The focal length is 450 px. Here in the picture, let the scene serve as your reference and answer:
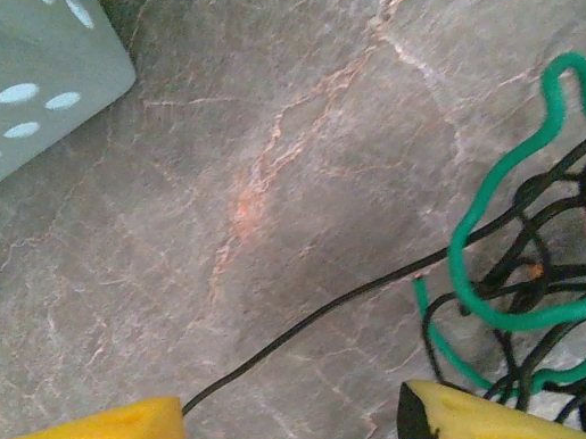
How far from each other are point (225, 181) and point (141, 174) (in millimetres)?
27

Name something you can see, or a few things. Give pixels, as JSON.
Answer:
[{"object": "green cable", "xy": [459, 255]}, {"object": "black strand", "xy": [265, 350]}]

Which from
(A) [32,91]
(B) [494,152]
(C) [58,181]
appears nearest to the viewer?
(A) [32,91]

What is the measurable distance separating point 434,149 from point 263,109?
0.049m

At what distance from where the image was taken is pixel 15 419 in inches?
6.18

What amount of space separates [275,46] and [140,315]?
9.3 cm

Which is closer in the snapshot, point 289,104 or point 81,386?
point 289,104

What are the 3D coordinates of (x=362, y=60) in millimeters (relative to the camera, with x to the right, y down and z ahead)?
(19, -43, 123)

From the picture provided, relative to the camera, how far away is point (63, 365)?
0.151 m

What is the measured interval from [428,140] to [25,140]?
0.110 metres

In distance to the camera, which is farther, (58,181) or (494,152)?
(58,181)

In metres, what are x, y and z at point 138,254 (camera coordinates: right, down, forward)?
(-0.049, 0.011, 0.141)

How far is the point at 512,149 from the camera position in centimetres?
11.9

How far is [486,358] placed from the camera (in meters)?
0.126

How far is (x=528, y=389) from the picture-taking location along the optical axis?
0.117 m

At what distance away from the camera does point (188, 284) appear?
0.139 metres

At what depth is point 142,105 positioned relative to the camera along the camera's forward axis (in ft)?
0.445

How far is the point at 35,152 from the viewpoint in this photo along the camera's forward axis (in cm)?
13.3
